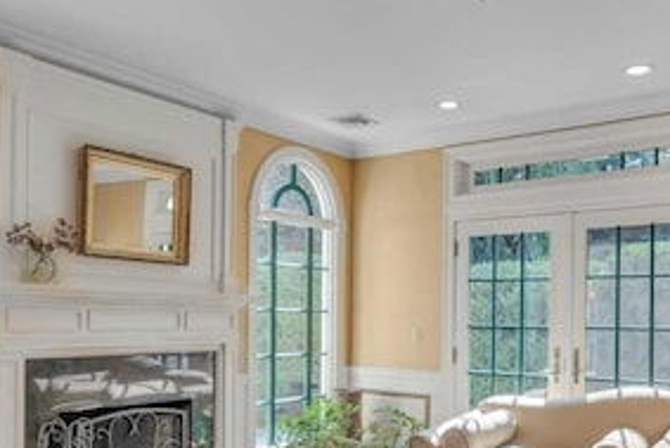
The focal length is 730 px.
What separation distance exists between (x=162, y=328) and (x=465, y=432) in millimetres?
1820

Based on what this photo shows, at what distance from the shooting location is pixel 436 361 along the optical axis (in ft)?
17.0

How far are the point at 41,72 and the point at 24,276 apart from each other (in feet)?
3.28

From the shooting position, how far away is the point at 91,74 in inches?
160

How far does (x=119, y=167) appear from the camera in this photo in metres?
4.13

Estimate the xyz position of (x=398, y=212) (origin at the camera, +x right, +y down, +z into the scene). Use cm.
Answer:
(49, -7, 553)

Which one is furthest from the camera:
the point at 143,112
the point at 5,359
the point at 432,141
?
the point at 432,141

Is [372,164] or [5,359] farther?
[372,164]

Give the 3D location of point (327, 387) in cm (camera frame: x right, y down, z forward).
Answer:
(-5, 128, 555)

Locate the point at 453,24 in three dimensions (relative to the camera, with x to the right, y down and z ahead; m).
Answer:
(0.55, -0.89, 3.46)

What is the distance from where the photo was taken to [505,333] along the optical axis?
4.90 metres

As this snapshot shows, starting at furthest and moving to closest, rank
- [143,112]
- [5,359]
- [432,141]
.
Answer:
[432,141] > [143,112] > [5,359]

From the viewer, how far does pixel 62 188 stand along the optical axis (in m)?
3.89

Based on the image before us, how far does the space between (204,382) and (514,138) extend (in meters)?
2.59

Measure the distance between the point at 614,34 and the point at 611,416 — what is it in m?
2.03

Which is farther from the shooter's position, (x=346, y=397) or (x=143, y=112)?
(x=346, y=397)

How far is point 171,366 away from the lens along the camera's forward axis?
14.0 feet

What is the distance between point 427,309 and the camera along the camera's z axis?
5281 millimetres

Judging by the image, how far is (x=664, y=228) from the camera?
4324mm

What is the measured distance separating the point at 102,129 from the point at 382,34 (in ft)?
5.21

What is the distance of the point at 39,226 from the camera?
378 centimetres

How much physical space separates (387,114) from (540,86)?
110 cm

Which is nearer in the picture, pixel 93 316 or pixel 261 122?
pixel 93 316
